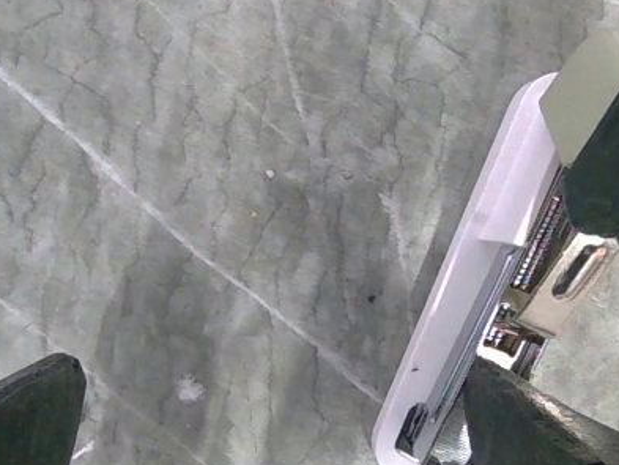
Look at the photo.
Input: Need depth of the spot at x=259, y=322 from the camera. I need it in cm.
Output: 16.5
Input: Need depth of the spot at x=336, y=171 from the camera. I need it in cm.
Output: 16.6
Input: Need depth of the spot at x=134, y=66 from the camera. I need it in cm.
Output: 15.9
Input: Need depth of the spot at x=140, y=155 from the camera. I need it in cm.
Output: 16.0
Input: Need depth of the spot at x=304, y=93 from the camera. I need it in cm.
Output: 16.4
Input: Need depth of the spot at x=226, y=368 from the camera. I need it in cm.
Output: 16.4
